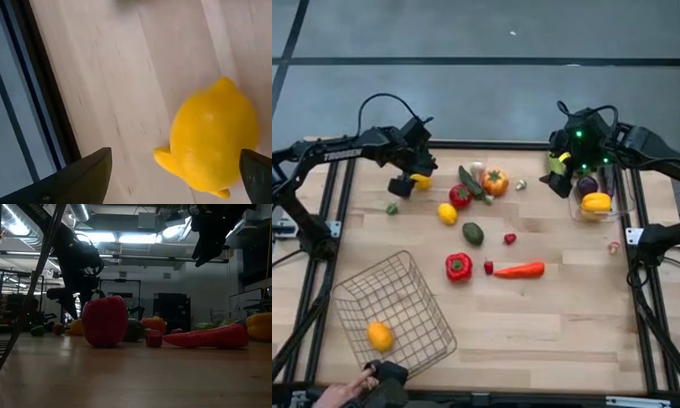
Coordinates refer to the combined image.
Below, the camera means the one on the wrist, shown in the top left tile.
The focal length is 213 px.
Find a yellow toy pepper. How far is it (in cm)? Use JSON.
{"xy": [212, 145], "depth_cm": 11.9}
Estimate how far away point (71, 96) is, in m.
0.207
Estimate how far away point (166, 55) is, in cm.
16.7
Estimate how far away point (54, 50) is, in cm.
20.6
